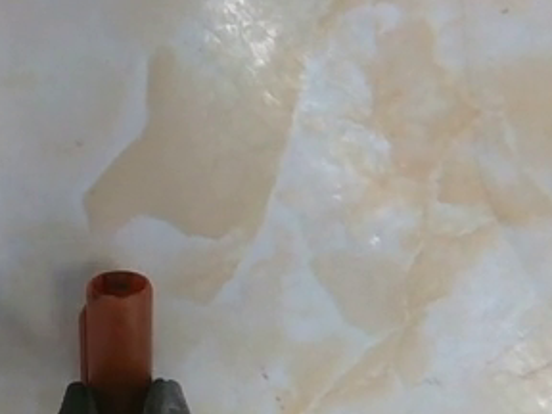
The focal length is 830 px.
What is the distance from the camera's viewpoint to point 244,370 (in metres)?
0.156

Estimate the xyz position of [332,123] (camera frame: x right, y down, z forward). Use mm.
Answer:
(9, -13, 142)

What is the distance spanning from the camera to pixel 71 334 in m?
0.146

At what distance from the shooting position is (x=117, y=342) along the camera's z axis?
0.432 feet

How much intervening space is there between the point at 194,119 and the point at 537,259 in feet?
0.224

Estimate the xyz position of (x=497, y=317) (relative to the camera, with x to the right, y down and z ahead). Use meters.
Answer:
(0.040, 0.021, 0.162)

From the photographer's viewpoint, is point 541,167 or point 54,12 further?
point 541,167

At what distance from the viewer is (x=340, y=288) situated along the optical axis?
0.154m

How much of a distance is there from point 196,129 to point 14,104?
3.0 centimetres

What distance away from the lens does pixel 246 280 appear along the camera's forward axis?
0.149m

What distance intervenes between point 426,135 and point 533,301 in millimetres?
41

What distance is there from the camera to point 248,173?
0.466 ft

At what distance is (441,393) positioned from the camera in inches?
6.57

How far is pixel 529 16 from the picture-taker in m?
0.142

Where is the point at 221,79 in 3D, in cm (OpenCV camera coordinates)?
(-0.9, -2.0, 13.5)

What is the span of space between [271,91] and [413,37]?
0.024 m

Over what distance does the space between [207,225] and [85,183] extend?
2.2cm

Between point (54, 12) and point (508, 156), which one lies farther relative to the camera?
point (508, 156)

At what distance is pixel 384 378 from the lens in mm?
163

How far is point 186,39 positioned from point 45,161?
3.0 cm
